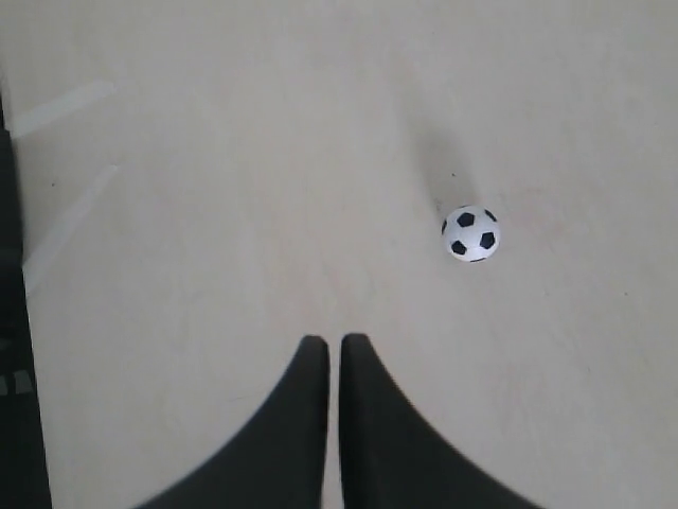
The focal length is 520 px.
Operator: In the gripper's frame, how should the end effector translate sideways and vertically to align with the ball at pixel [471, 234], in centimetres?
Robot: right 8.3cm and down 3.8cm
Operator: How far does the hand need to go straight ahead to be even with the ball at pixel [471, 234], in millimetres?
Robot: approx. 188mm
